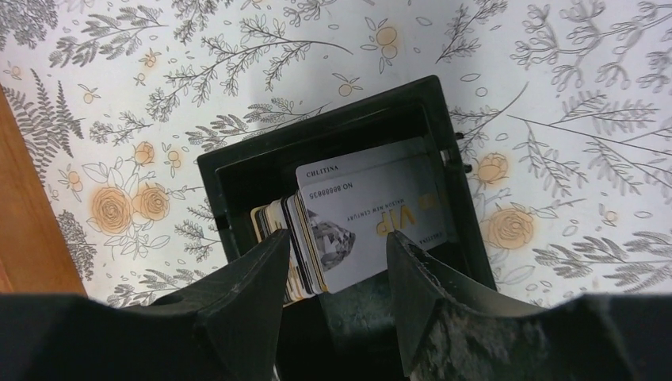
the card holder seen at (337, 327) distance (gripper tips) = 121 millimeters.
